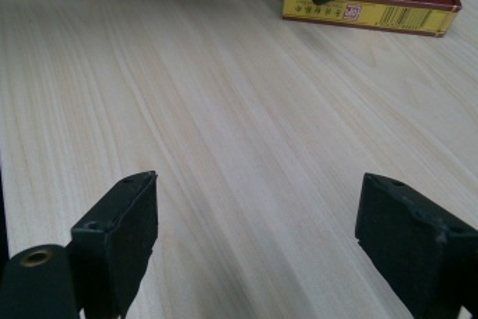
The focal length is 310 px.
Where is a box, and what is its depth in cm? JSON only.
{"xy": [411, 17], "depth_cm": 21.7}
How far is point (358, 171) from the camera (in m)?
0.16
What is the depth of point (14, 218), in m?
0.15
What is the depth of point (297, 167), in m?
0.16
